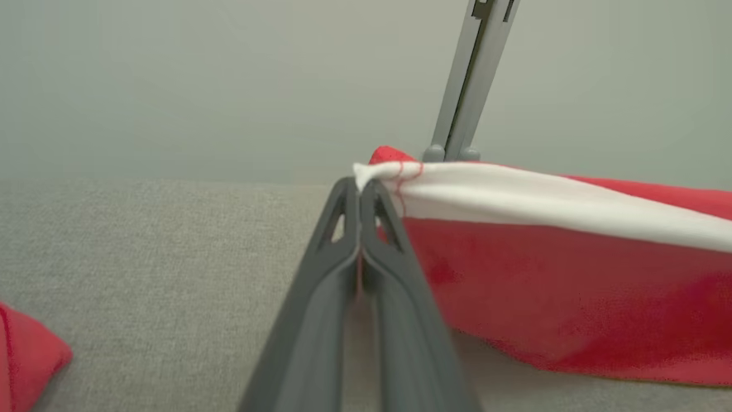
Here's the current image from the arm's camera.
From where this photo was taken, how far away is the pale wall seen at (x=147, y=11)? 51.5 centimeters, roughly.
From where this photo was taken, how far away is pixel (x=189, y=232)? 25.7 centimeters, roughly.
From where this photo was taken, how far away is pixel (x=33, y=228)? 23.9 centimeters, roughly.
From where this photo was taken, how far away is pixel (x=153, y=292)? 21.2 centimeters, roughly.
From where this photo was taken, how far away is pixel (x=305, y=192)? 32.5 centimeters, roughly.
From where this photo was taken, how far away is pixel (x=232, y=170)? 68.2 centimeters, roughly.
